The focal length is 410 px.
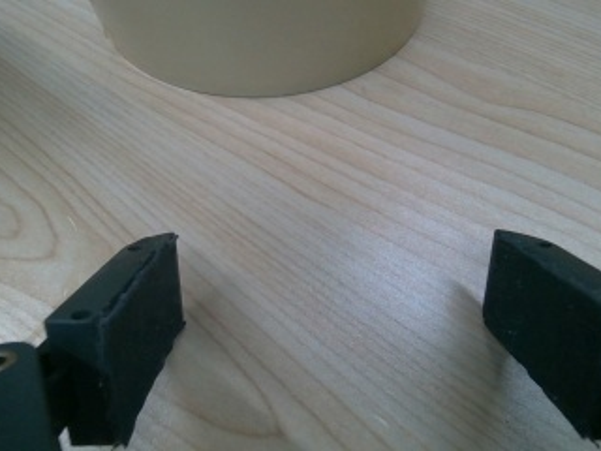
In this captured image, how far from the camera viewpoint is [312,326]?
0.334 ft

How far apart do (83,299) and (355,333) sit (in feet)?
0.21

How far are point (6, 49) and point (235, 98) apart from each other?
9.2 centimetres

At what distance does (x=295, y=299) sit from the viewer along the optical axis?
0.345 feet

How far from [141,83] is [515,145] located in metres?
0.13

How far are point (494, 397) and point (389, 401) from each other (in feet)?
0.08

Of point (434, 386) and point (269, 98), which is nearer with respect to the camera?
point (434, 386)

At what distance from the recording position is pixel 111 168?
4.93 inches

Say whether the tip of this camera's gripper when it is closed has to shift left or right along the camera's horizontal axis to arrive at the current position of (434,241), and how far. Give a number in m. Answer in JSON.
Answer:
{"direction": "right", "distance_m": 0.029}

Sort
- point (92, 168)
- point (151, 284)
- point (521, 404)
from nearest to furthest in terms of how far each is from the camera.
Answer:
point (151, 284)
point (521, 404)
point (92, 168)

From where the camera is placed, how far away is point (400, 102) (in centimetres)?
13.9

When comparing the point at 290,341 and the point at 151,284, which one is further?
the point at 290,341

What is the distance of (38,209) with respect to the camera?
0.387 feet

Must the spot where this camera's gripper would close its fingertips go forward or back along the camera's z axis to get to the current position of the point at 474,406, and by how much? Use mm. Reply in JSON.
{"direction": "back", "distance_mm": 19}

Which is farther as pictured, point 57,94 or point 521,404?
point 57,94

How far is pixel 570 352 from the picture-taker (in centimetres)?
6.8

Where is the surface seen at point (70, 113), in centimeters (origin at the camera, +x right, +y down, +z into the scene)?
(-7.8, -3.8, 13.6)

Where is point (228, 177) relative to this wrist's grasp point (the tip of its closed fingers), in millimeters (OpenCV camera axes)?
(-30, -23, 11)

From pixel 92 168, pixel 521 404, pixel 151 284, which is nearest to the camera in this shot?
pixel 151 284

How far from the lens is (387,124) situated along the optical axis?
135 mm

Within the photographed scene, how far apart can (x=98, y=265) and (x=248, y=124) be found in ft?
0.21

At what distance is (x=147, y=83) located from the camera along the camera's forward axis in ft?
0.47

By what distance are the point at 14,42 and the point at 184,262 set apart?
0.12 metres

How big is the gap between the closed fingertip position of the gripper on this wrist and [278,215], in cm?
1.9

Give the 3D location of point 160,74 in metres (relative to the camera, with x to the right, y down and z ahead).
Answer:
(-0.049, -0.053, 0.141)

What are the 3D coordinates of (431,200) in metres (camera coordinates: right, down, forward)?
(0.038, -0.007, 0.120)

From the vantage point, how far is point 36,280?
10.7 centimetres
